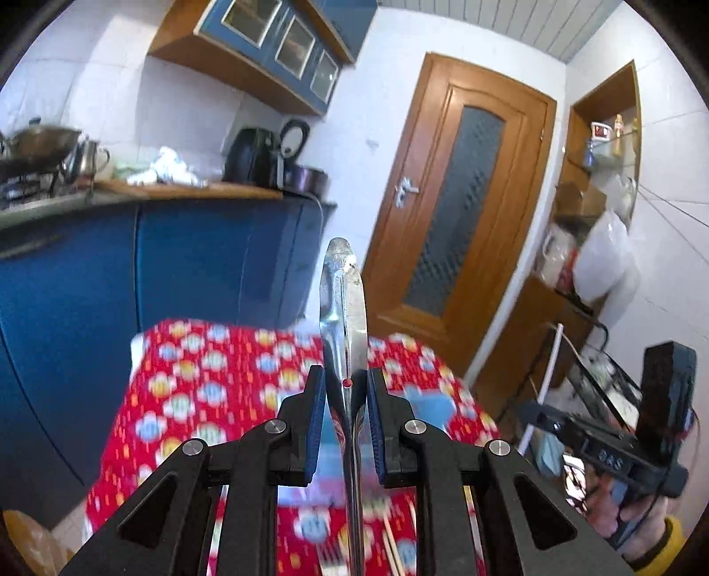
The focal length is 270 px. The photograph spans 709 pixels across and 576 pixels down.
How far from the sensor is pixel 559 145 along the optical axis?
1.026 meters

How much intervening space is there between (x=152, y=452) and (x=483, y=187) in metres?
1.664

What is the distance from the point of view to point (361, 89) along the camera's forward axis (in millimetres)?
1288

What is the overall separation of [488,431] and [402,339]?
294 mm

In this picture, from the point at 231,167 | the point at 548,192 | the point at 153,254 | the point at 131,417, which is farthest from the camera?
the point at 548,192

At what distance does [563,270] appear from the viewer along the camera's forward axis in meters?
0.941

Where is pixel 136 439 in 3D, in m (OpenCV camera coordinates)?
(-0.235, 0.150, 0.207)

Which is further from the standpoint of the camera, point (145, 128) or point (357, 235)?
point (357, 235)

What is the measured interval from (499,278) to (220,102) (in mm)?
1775

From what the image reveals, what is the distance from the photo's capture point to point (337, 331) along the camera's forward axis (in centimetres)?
12.3

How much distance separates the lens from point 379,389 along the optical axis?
0.101 m

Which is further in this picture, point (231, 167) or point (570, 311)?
point (231, 167)

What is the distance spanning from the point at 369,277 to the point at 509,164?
108.4 cm

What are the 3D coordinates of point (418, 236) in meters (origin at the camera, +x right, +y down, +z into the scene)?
(0.392, -0.376, 1.478)

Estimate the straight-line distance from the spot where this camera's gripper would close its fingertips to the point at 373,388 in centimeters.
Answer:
2.9

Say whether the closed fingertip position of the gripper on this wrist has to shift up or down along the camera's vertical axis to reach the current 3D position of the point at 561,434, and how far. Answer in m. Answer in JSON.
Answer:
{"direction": "down", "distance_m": 0.064}

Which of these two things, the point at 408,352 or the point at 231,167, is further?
the point at 231,167

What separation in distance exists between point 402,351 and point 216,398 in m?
0.389

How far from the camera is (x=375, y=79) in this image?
1245mm

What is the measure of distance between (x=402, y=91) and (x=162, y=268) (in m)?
1.554

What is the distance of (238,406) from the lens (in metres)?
0.318

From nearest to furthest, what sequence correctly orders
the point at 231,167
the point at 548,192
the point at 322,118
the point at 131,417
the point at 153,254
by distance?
the point at 131,417, the point at 153,254, the point at 231,167, the point at 548,192, the point at 322,118

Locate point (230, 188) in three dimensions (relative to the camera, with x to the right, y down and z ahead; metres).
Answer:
(-0.361, -0.353, 0.730)

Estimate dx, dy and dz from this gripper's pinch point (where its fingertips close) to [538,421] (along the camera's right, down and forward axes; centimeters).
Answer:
(15.0, 5.8, 3.3)

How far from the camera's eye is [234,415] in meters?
0.303

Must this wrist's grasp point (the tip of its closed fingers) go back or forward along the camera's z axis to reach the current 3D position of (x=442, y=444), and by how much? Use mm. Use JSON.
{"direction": "back", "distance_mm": 61}

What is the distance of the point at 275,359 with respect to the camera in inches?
17.07
